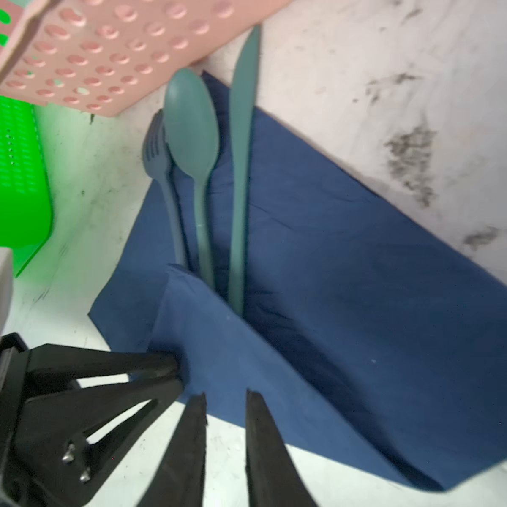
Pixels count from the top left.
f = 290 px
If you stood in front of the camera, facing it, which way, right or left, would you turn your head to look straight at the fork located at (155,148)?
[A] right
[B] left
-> A
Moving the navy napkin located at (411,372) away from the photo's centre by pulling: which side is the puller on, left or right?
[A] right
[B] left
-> A
